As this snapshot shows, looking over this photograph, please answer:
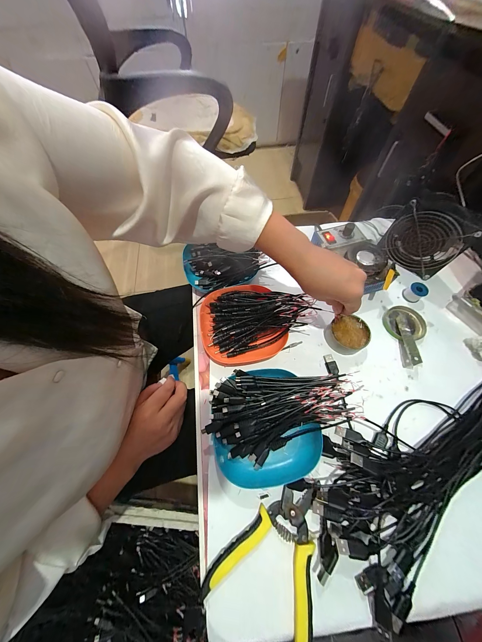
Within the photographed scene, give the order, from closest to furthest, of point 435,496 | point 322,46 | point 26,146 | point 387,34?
1. point 26,146
2. point 435,496
3. point 387,34
4. point 322,46

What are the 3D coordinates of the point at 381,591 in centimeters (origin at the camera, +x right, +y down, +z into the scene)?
(14.9, 28.8, 22.7)

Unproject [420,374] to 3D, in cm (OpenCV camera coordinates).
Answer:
(28.8, 8.6, 34.3)

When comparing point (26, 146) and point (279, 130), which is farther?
point (279, 130)

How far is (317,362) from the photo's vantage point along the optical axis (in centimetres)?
35.5

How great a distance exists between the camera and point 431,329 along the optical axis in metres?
0.38

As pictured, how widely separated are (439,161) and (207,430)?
2.377ft

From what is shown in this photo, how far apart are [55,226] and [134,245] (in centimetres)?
101.7

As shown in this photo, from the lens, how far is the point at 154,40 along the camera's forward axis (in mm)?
764

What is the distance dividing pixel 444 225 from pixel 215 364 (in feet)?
1.46

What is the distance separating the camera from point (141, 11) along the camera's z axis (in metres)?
1.05

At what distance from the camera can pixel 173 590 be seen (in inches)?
14.83

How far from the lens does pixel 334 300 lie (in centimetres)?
29.0

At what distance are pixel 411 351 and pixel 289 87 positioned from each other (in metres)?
1.62

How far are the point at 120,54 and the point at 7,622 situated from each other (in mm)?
1435

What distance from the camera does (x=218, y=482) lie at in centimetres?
28.4

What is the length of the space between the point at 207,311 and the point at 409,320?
1.197 ft

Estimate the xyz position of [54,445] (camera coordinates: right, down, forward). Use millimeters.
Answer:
(-170, 114, 196)

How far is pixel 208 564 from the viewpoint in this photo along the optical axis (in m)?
0.25

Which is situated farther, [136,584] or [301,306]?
[136,584]

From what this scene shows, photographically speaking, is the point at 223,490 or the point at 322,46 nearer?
the point at 223,490

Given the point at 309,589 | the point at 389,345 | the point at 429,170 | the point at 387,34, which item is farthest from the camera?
the point at 387,34

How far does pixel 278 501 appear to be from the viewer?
272 mm
